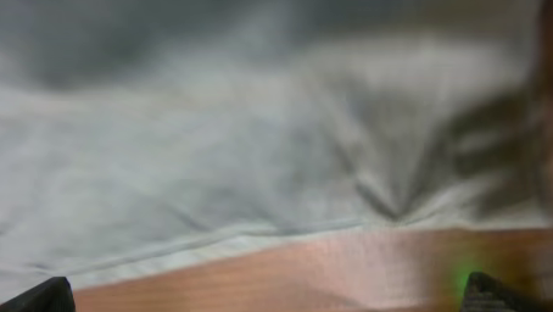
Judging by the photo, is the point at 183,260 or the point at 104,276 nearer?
the point at 183,260

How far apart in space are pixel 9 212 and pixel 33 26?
0.104 meters

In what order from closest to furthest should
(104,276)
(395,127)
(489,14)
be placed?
(489,14) → (395,127) → (104,276)

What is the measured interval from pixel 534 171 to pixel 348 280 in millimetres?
80

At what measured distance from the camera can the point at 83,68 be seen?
0.125 m

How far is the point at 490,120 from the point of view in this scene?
11.0cm

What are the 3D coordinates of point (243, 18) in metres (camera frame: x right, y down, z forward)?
(-0.009, -0.037, 0.106)

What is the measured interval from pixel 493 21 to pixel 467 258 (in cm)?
8.5

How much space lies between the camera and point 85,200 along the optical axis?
0.164m

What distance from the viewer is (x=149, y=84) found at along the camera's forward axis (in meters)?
0.124

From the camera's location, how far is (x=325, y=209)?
0.463ft

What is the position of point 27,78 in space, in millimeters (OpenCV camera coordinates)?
(-85, -26, 132)

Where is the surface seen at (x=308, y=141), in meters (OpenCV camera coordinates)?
(0.010, -0.004, 0.125)

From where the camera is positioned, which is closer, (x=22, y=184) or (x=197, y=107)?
(x=197, y=107)

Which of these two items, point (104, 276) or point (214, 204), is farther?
point (104, 276)

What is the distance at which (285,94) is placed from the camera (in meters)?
0.117

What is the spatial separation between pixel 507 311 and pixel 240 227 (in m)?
0.098

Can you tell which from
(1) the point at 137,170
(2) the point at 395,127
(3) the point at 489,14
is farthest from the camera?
(1) the point at 137,170

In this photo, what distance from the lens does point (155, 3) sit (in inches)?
4.25

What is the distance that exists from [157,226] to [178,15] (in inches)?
3.61

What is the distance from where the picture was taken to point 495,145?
0.376ft

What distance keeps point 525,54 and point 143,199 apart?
0.135 meters

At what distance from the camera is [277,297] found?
179 millimetres
